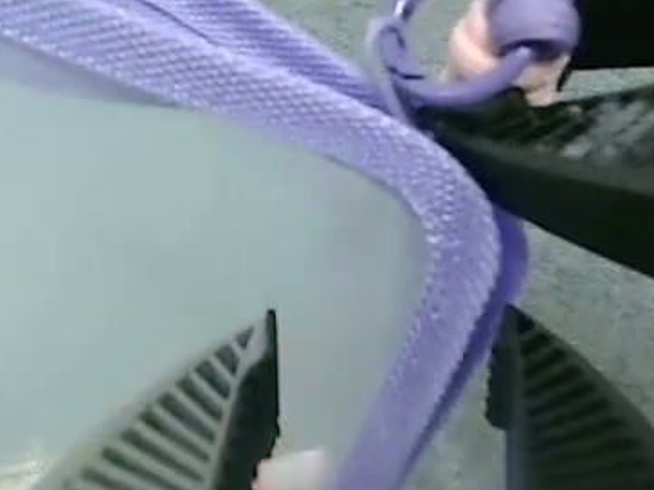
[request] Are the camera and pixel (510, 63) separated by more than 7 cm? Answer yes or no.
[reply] Yes
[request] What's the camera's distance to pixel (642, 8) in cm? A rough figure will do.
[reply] 12 cm
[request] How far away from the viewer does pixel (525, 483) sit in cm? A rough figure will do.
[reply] 9 cm
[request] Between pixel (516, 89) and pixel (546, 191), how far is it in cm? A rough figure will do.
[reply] 2 cm
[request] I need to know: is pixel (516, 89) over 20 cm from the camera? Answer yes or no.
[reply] No
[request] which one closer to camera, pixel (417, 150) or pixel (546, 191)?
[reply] Pixel (546, 191)
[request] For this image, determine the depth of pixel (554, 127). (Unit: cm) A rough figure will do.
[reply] 10 cm
